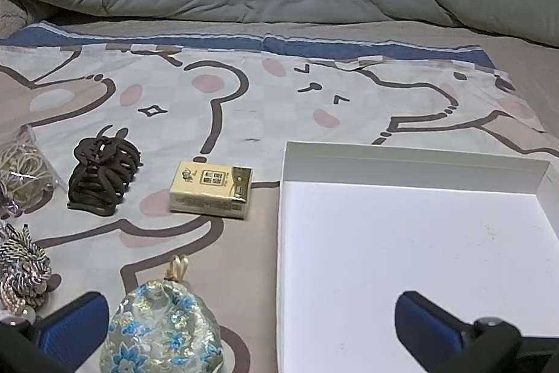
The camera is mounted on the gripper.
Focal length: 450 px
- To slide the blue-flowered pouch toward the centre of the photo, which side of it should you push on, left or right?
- Left.
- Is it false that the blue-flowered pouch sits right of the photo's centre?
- Yes.
